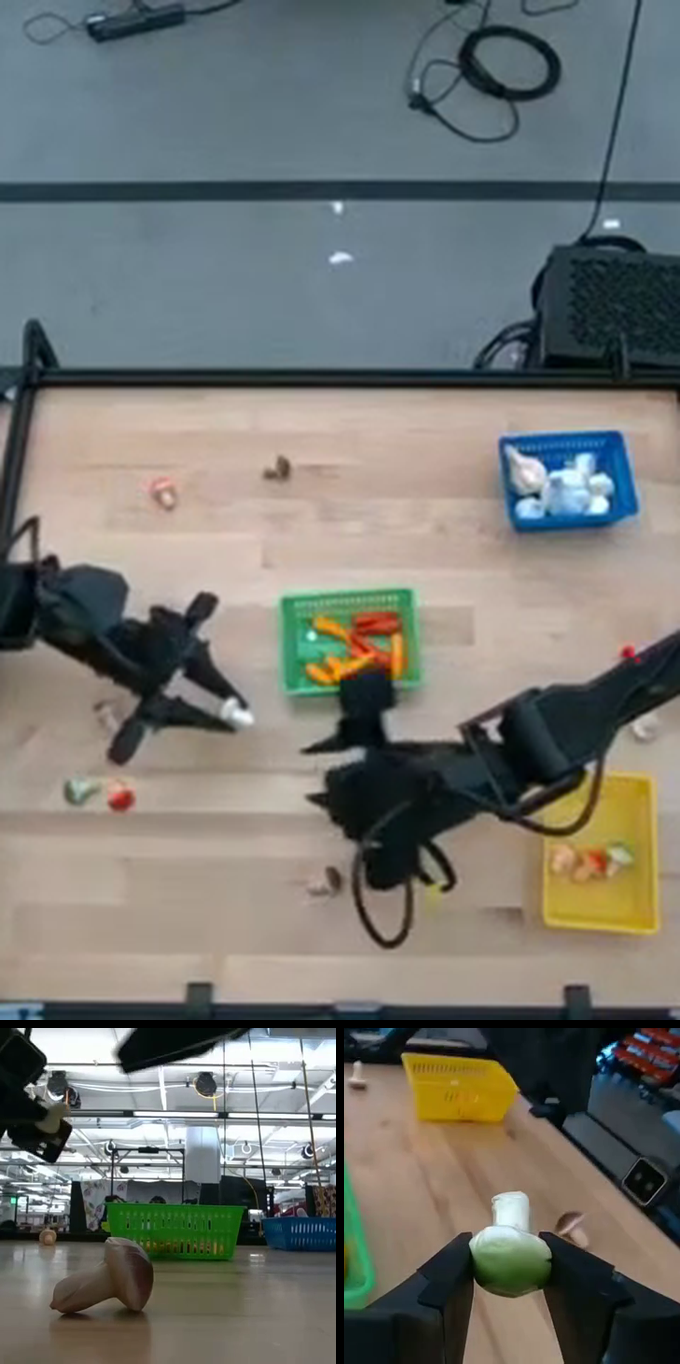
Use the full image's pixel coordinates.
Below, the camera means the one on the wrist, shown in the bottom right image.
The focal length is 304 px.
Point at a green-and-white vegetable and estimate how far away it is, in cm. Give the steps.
Location: (510, 1252)
Endpoints: (474, 1260), (534, 1234)
Size in pixels = √((534 − 474)² + (1260 − 1234)²) = 65 px
Real size ≈ 2.0 cm
Depth = focal length × real size / size in pixels = 304 × 2.0 / 65 = 9.4 cm
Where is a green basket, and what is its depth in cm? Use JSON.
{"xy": [355, 1229], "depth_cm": 18.6}
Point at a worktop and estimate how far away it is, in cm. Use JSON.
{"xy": [430, 1177], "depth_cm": 33.1}
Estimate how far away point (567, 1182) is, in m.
0.370
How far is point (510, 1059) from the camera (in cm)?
15.2
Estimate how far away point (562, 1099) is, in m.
0.179
